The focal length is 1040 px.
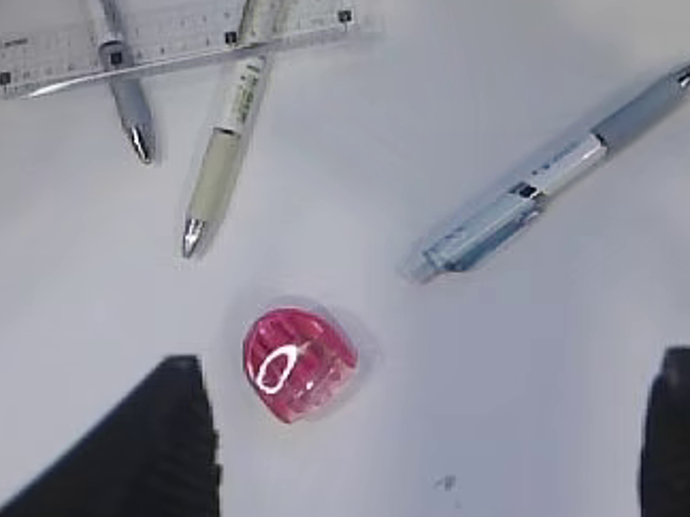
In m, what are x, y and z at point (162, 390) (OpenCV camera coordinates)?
(-0.018, 0.013, 0.110)

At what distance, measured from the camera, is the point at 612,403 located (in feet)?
1.31

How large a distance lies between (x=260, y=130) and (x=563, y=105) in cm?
12.8

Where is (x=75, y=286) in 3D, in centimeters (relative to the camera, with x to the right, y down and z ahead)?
(-11.2, 1.1, 45.4)

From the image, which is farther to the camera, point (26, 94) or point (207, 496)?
point (26, 94)

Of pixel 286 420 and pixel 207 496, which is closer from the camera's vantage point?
pixel 207 496

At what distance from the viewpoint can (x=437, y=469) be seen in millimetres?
411

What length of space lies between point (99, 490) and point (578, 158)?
1.112ft

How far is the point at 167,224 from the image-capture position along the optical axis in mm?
449

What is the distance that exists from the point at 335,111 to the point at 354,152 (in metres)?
0.02

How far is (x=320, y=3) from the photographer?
445 mm

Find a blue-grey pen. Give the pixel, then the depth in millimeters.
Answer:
[559,171], 407 millimeters

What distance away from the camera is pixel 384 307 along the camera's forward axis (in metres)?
0.42

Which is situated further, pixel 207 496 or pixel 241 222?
pixel 241 222

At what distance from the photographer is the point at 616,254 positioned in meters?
0.41

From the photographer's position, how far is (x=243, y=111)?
44.1cm

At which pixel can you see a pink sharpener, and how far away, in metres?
(301,364), 0.410 metres

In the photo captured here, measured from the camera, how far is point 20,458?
0.45 m

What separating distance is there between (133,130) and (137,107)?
0.01 m
